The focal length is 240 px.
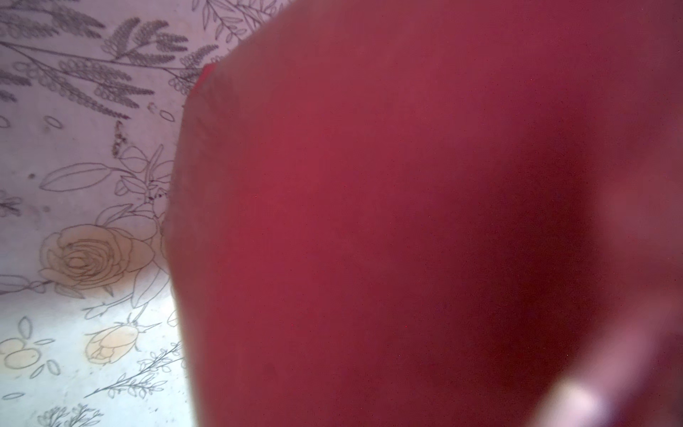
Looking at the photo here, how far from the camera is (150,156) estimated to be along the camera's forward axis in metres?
0.10

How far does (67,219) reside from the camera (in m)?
0.09

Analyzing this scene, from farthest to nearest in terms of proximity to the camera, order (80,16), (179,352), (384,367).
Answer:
(179,352) → (80,16) → (384,367)

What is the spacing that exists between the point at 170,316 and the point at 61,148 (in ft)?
0.26

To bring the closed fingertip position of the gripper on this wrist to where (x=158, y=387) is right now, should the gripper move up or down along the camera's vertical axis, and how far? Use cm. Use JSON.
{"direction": "down", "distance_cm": 2.9}

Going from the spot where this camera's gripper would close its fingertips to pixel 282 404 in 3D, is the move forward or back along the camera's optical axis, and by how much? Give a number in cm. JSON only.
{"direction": "back", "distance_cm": 3.2}

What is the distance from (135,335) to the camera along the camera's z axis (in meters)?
0.11

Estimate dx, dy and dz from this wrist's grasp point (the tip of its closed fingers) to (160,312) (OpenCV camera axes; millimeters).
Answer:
(-84, -10, 24)

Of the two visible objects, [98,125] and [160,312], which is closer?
[98,125]

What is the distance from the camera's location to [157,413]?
12.8 cm

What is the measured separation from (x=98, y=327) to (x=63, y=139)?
7.4 centimetres

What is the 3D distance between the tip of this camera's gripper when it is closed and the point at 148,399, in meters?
0.10

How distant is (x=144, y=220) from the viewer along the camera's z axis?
0.11m

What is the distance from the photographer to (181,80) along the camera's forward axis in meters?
0.10

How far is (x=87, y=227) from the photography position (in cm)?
9.5

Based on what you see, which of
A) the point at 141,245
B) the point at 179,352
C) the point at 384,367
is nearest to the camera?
the point at 384,367

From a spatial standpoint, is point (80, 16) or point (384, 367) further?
point (80, 16)

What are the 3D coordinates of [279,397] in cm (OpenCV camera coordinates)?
(-1.4, 4.3, 6.3)

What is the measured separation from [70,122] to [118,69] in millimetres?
25

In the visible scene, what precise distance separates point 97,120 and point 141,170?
21mm

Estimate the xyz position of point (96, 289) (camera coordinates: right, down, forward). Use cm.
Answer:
(-10.0, 2.6, 10.2)

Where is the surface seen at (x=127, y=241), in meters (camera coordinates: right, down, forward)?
(-0.089, 0.007, 0.104)

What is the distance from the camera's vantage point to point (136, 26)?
91mm

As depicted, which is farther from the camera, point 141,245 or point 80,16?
point 141,245

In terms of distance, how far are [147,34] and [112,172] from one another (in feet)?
0.17

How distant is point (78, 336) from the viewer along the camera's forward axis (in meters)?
0.10
